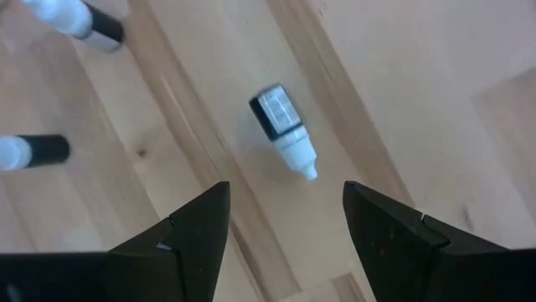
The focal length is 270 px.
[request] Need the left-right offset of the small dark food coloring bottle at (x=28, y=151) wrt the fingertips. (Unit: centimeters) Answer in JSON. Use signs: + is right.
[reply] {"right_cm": -13.9}
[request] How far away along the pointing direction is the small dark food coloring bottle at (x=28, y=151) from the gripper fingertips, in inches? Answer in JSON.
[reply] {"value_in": 1.6}
